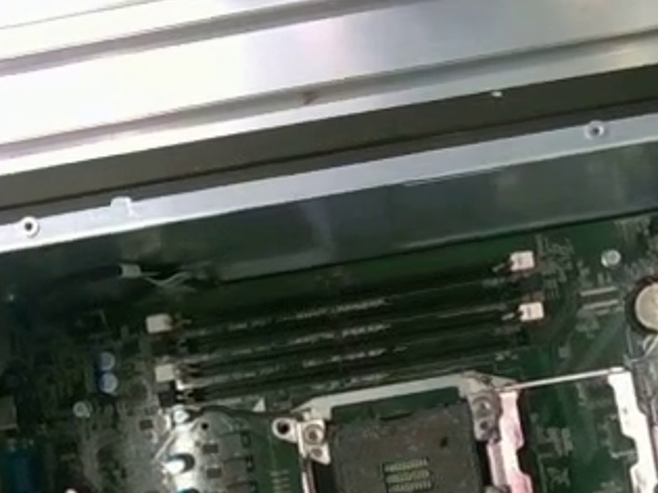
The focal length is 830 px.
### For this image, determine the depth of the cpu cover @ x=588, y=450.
327 mm

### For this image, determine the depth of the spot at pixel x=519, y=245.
343 mm

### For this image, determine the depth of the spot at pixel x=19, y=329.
353 mm

